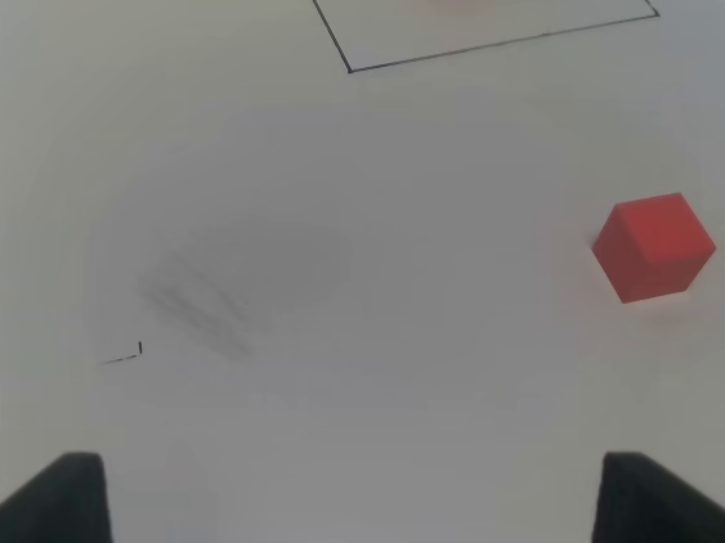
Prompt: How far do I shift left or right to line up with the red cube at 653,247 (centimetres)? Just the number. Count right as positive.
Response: 16.2

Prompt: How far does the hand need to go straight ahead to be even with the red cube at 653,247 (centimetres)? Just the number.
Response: 28.1

